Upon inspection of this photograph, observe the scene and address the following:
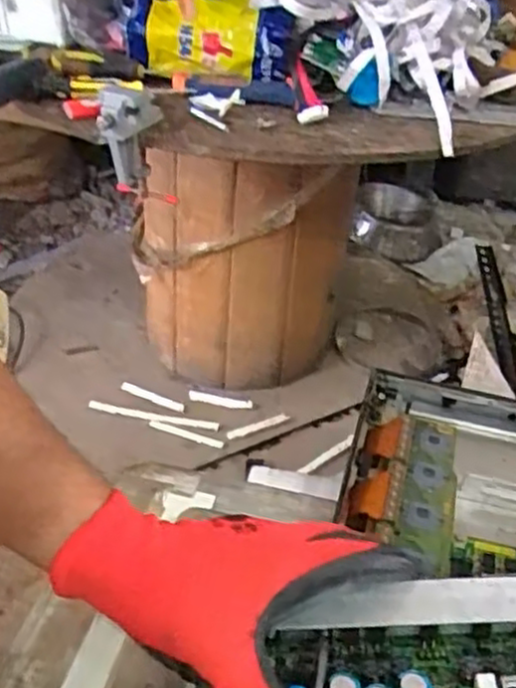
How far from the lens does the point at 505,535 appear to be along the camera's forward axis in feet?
1.774

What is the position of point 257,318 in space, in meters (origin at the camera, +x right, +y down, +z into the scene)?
(0.002, -0.033, 1.027)

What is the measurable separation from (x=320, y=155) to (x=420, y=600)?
0.406 m

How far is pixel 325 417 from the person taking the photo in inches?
42.86

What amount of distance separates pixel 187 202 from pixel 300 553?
0.642 metres

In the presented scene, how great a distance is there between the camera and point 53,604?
0.499 m

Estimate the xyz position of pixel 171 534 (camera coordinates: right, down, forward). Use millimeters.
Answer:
(-44, 100, 386)

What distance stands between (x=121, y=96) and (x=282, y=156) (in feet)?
0.461

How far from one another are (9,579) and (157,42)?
0.617m

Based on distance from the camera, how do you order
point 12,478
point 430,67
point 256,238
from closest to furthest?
point 12,478 < point 430,67 < point 256,238

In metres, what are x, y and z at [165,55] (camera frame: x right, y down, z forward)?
(-0.085, -0.273, 0.733)

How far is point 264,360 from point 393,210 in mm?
616

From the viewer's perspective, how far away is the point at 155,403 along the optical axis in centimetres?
107.0

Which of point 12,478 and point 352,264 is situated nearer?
point 12,478

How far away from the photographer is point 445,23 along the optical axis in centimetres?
72.7

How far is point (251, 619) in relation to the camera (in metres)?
0.369

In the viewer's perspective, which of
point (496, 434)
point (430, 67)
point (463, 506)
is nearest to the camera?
point (463, 506)

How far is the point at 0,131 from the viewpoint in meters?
1.344

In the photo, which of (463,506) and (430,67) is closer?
(463,506)

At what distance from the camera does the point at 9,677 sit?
17.87 inches

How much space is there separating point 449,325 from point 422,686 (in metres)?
0.995

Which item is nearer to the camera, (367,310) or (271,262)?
(271,262)

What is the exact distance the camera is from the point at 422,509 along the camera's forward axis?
1.720 ft
